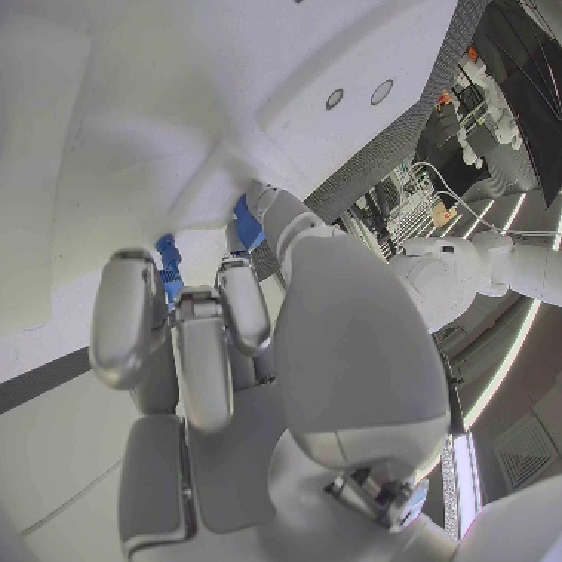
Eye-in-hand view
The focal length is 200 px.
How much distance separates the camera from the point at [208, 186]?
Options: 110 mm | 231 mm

110 mm

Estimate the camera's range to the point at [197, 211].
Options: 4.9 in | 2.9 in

4.9 in

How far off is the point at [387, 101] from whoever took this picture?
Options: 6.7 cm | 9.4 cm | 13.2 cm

13.2 cm

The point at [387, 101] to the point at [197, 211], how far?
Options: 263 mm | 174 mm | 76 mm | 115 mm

174 mm

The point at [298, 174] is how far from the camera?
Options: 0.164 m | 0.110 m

0.164 m

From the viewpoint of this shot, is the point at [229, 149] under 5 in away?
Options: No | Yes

Yes

